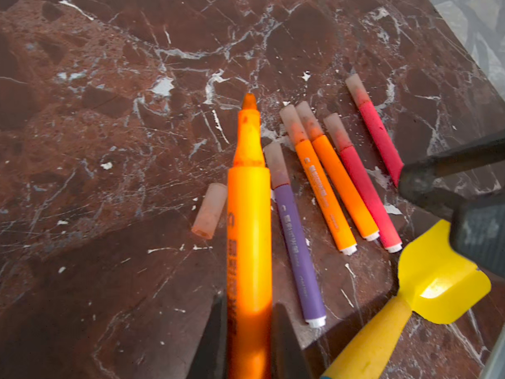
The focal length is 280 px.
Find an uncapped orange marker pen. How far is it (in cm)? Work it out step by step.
Position in the image: (249, 216)
Edge pixels: (227, 252), (271, 252)
Size in pixels = 271 - 227 = 44 px
Physical size ≈ 1.4 cm
Distance from the camera = focal length × physical size / size in pixels = 280 × 1.4 / 44 = 8.9 cm
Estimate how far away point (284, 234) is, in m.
0.223
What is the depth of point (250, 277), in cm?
8.3
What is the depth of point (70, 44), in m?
0.216
